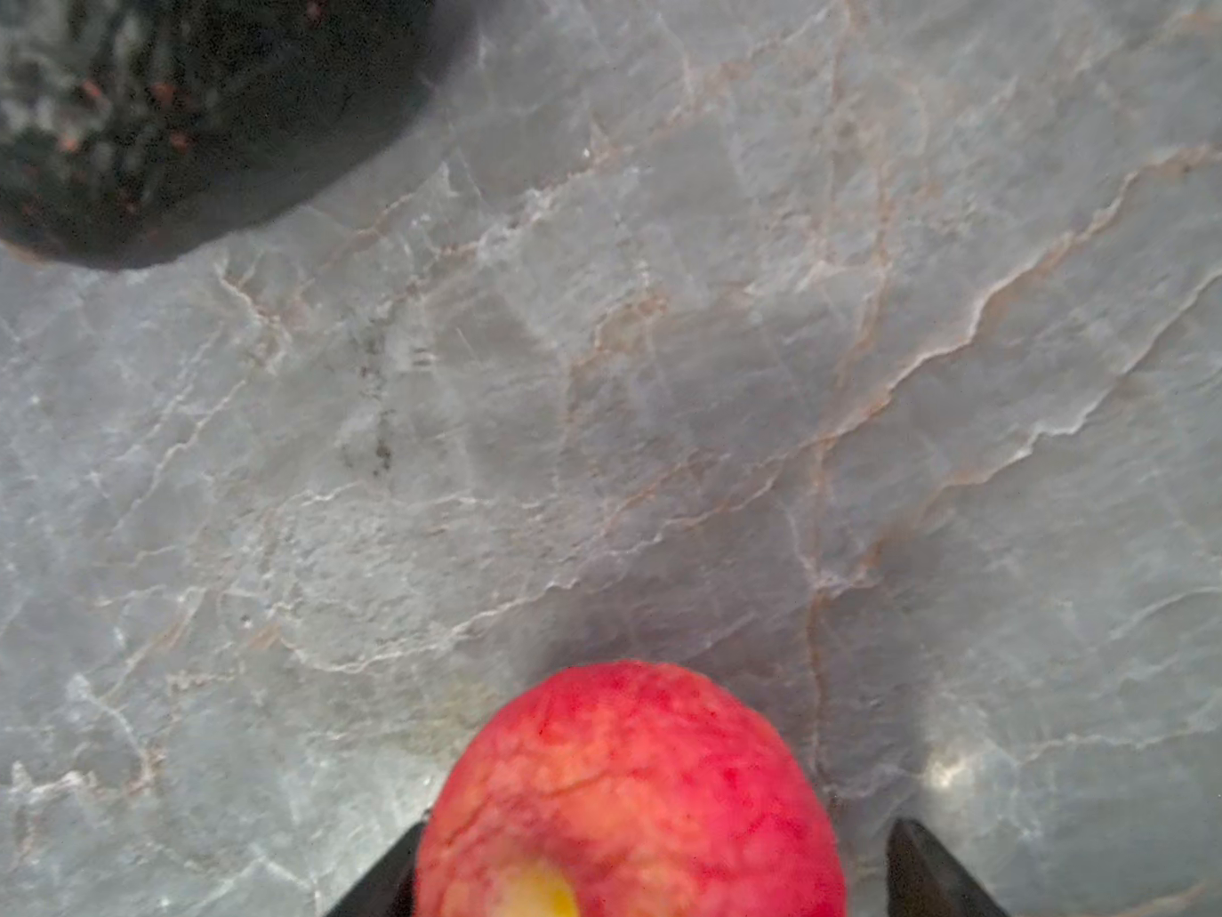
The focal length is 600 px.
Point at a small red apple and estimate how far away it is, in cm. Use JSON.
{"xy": [629, 891], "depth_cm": 6.3}
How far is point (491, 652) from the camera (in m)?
0.11
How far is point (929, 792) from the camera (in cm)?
10.4
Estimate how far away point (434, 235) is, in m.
0.11
